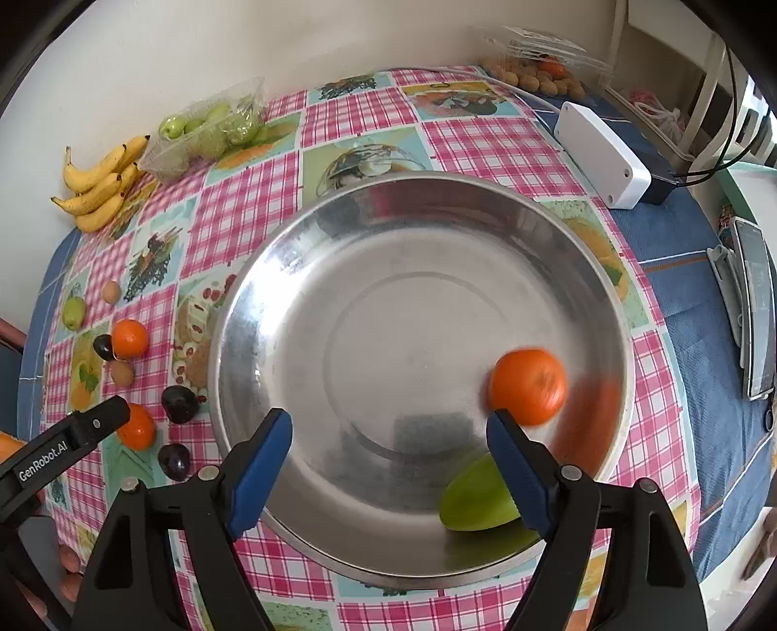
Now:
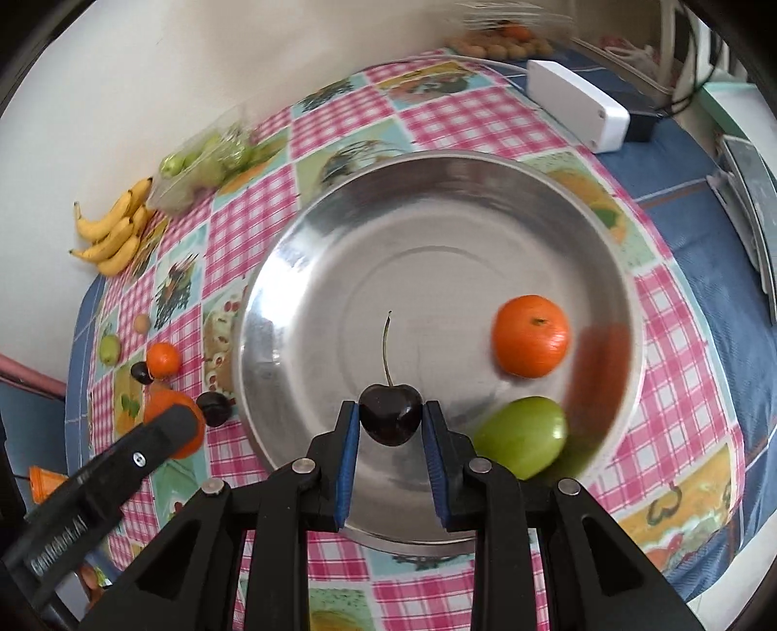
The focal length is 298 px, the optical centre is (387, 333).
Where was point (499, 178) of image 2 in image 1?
[515, 216]
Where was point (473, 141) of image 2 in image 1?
[494, 170]
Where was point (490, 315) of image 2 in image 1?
[490, 358]
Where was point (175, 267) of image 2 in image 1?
[156, 237]
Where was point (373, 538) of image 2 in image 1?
[351, 568]
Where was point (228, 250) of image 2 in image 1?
[215, 231]
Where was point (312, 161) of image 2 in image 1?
[322, 154]
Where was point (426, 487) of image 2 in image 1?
[398, 518]
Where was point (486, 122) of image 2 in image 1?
[509, 153]
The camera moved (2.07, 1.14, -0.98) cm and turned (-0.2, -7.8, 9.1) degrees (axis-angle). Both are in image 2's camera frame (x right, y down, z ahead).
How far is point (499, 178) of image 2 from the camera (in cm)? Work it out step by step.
Match in image 1: (515, 216)
Lens distortion: too large to triangulate
Depth ≈ 15.7 cm
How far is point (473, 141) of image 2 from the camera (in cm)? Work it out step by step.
Match in image 1: (494, 170)
Lens distortion: too large to triangulate
Depth ≈ 20.4 cm
